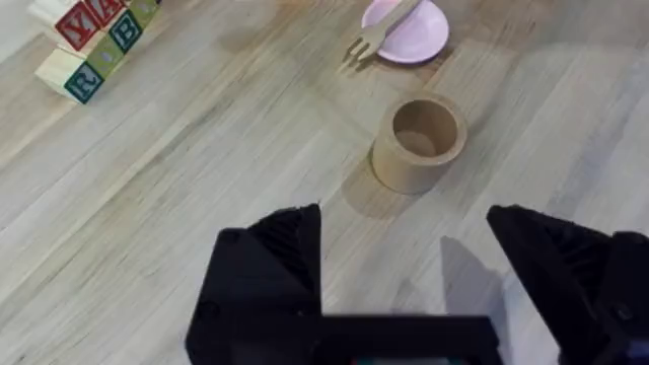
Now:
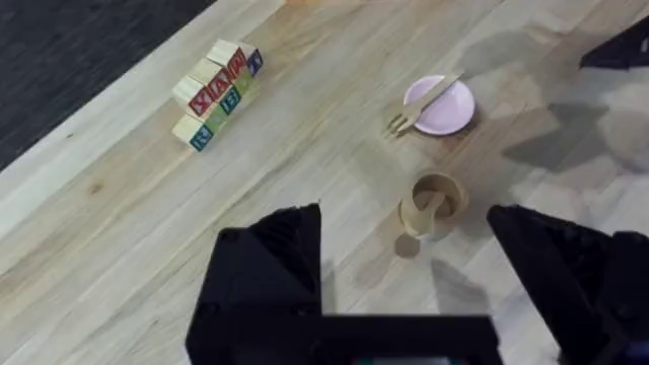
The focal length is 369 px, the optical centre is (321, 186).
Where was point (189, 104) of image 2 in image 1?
[56, 28]
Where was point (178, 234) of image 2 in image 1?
[57, 221]
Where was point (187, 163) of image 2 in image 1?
[65, 121]
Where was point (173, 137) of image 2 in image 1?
[41, 84]
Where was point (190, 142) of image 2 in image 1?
[66, 88]
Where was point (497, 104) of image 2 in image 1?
[473, 27]
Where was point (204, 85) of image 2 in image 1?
[80, 1]
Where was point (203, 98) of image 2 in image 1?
[80, 22]
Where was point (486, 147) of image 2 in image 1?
[466, 76]
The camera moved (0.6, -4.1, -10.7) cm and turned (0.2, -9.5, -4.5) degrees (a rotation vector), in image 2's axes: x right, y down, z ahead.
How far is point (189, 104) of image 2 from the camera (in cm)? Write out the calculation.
Match in image 1: (56, 28)
Lens distortion: small
With the camera's turn undone = (56, 28) rotated by (-0.2, 9.5, 4.5) degrees = (151, 28)
Shift in y = 28 - 104 = -76 px
Pixels from centre = 28 - 186 = -158 px
Depth = (focal length × move down - pixels from centre × move ahead) / shift = (369 × (-4.1) - (-158) × (-10.7)) / (-76) = (-1512.9 - 1690.6) / (-76) = -3203.5 / (-76) = 42.2 cm
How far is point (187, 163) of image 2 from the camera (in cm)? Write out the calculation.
Match in image 1: (65, 121)
Lens distortion: small
With the camera's turn undone = (65, 121) rotated by (-0.2, 9.5, 4.5) degrees = (152, 112)
Shift in y = 112 - 163 = -51 px
Pixels from centre = 112 - 186 = -74 px
Depth = (focal length × move down - pixels from centre × move ahead) / shift = (369 × (-4.1) - (-74) × (-10.7)) / (-51) = (-1512.9 - 791.8) / (-51) = -2304.7 / (-51) = 45.2 cm
